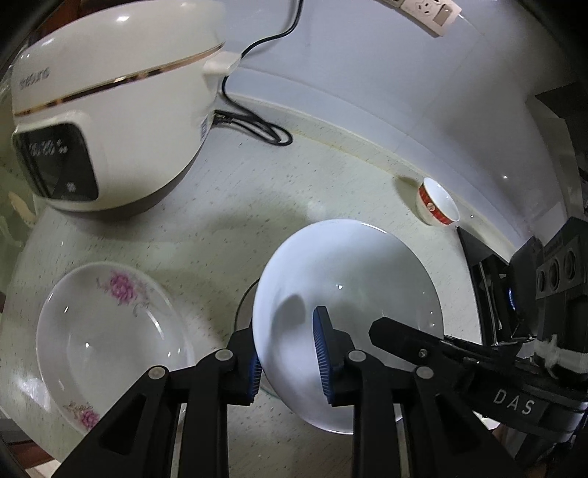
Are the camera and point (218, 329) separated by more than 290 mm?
No.
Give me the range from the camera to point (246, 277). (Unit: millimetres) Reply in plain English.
The scene depth at point (246, 277) is 210 mm.
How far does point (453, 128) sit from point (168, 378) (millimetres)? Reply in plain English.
Straight-line distance, point (168, 378) to point (453, 128): 501 mm.
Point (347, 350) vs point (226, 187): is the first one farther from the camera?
No.
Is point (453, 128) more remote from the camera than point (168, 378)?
Yes.
